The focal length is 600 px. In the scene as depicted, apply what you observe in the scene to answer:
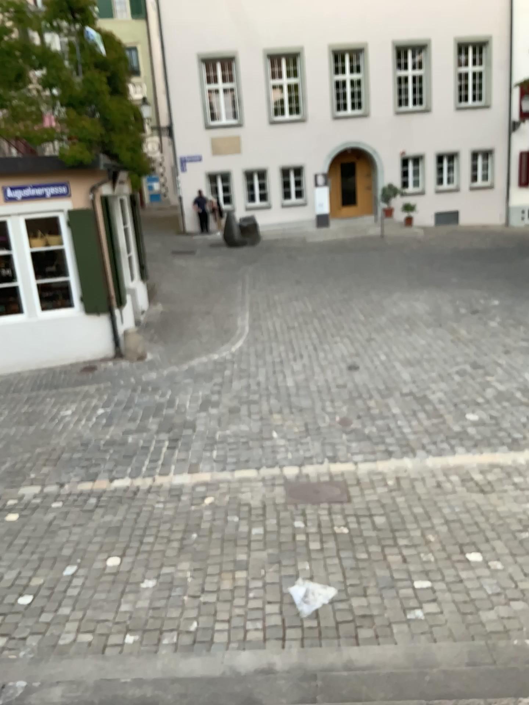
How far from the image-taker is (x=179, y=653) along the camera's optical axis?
3.38 meters

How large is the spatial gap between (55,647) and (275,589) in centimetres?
140

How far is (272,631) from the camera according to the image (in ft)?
11.8

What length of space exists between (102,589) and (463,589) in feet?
7.95

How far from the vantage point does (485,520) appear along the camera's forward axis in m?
4.55

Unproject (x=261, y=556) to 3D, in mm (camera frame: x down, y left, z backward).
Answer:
(1506, 28, -4355)

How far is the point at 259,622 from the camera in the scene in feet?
12.1

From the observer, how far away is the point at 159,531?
15.5 feet

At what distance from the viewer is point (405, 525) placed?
4570 mm

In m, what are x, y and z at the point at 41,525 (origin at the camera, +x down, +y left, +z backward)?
(1.44, 1.84, -4.90)

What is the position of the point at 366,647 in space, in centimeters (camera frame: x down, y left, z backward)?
(165, -56, -332)

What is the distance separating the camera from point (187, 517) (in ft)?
16.0

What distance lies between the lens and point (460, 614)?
3650 mm

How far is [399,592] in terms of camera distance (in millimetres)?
3895
